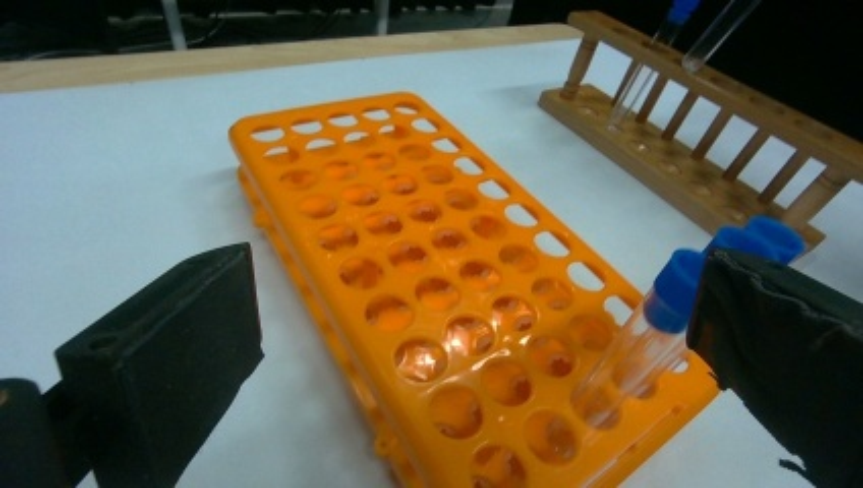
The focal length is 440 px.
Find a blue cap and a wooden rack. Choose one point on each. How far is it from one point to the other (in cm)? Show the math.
Blue cap: pixel (670, 303), depth ≈ 11.5 cm
Wooden rack: pixel (703, 188), depth ≈ 33.9 cm
Offset across the image ≈ 15.9 cm
Depth offset = 33.9 - 11.5 = 22.4 cm
Total distance = √(offset across the image² + depth offset²) = √(15.9² + 22.4²) = 27.5 cm
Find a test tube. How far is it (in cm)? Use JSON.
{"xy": [711, 35], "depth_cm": 29.9}
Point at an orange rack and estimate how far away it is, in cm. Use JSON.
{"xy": [469, 303], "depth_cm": 17.8}
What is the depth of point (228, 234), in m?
0.25
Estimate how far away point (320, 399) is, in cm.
19.1
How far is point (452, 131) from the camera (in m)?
0.27
